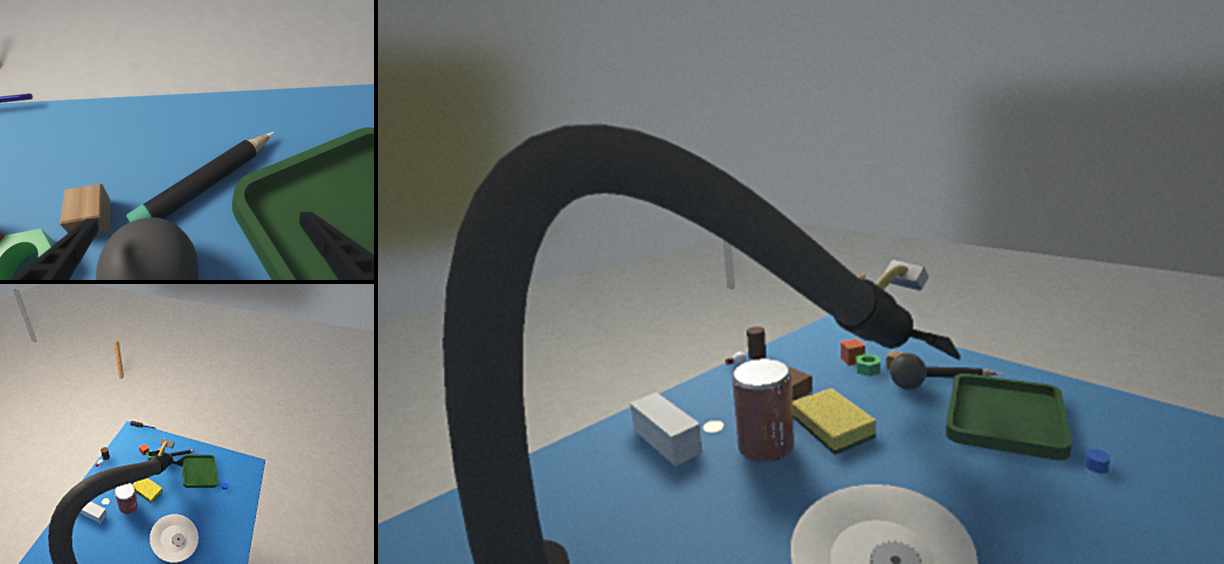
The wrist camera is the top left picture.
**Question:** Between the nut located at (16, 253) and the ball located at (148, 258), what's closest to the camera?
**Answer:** ball

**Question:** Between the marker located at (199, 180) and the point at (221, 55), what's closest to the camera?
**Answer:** marker located at (199, 180)

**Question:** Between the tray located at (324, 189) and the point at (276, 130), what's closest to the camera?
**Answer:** tray located at (324, 189)

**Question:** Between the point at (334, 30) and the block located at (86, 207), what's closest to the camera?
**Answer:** block located at (86, 207)

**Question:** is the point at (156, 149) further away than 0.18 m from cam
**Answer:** yep

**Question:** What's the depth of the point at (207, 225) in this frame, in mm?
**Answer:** 199

